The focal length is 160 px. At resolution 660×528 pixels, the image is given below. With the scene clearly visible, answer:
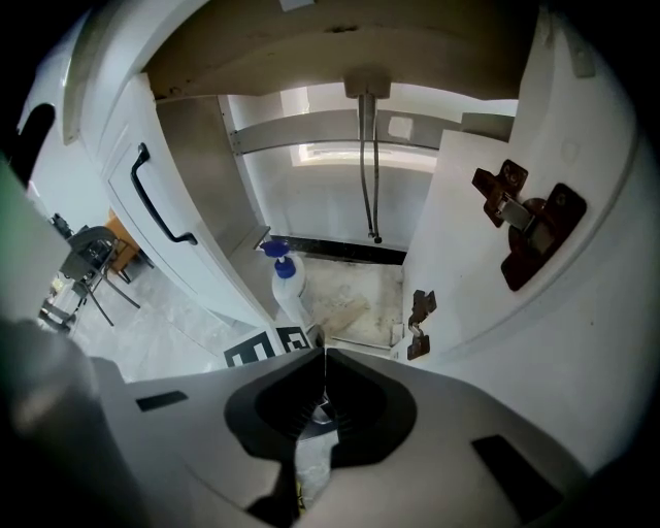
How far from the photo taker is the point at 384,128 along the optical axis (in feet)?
1.034

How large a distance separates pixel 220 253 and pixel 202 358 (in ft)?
2.011

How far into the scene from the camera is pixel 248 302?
9.97 inches

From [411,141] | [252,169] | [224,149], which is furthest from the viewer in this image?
[252,169]

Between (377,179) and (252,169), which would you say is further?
(252,169)

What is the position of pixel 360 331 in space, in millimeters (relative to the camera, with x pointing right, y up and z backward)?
(73, -135, -326)

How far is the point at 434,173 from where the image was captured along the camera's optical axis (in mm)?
232

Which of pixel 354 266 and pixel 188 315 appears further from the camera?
pixel 188 315

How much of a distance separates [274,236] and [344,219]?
15.79 inches

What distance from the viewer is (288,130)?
1.215 ft

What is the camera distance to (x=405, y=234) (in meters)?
0.585

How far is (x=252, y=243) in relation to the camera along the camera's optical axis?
569mm

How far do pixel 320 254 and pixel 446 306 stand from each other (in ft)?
2.283

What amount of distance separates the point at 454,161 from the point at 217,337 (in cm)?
86.3

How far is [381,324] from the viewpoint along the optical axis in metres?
0.329

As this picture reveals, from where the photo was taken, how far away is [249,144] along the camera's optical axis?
16.59 inches

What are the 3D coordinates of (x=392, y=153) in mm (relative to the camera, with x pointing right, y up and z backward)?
(211, 379, -415)
